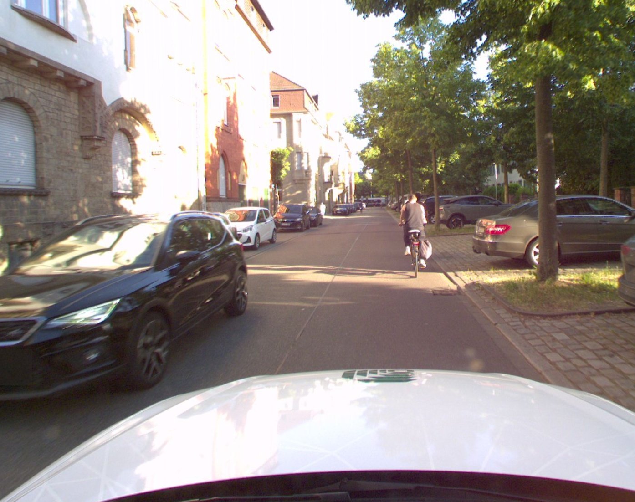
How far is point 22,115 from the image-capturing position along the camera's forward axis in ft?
36.3

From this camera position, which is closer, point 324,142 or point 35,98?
point 35,98

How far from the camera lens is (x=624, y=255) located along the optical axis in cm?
451

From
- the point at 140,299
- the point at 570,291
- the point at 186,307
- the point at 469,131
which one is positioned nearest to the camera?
the point at 140,299

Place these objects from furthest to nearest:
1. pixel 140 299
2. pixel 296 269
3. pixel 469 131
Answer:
pixel 469 131 → pixel 296 269 → pixel 140 299

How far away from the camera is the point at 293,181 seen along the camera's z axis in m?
50.5

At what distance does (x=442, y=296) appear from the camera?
22.9ft

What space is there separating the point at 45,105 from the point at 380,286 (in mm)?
9498

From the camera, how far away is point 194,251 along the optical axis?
206 inches

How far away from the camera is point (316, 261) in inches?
468

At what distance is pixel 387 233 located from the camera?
19.9 m

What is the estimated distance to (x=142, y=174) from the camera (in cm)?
1589

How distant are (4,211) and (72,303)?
810 cm

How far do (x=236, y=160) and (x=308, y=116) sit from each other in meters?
27.1

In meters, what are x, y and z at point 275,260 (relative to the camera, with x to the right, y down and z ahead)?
(-1.07, 0.24, 12.67)

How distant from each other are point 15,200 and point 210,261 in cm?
756

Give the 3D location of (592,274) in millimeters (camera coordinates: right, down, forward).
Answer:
(4205, 362, 6334)

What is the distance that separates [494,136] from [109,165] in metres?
21.5

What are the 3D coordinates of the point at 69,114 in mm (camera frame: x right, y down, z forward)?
(-6462, -3603, 12281)

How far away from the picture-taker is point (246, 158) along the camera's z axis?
90.1ft

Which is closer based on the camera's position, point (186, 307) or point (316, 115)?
point (186, 307)

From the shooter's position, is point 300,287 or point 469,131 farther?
point 469,131

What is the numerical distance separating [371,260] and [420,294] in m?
4.24
